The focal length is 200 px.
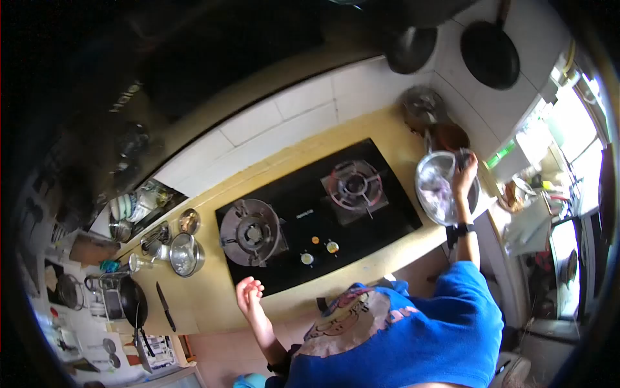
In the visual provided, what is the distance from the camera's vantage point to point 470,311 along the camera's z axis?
16.9cm

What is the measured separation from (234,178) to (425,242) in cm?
79.8

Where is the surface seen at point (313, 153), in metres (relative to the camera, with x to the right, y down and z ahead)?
(0.001, -0.169, 0.805)

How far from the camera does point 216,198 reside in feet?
2.703

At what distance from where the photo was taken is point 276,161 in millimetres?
803

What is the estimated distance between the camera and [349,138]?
78.9cm

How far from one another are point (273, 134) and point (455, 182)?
63.1cm

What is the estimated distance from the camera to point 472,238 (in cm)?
37.5

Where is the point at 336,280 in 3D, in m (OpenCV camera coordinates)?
(0.080, 0.295, 0.638)

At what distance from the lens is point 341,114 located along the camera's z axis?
28.84 inches

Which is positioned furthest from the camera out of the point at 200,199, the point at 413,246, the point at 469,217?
the point at 200,199

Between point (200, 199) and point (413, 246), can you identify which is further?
point (200, 199)

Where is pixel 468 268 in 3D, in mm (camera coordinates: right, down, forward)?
(331, 155, 305)

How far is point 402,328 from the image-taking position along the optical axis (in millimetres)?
212

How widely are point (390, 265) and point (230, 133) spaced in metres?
0.704

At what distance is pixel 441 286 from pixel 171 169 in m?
0.876

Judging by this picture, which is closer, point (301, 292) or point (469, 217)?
point (469, 217)

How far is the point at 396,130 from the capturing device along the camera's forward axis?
2.531ft

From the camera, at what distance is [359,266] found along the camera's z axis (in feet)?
2.133

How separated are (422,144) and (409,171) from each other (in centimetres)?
16.7

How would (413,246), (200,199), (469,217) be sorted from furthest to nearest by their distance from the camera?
1. (200,199)
2. (413,246)
3. (469,217)

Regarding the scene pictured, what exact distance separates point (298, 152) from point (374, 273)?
21.41 inches

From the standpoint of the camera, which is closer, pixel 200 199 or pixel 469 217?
pixel 469 217
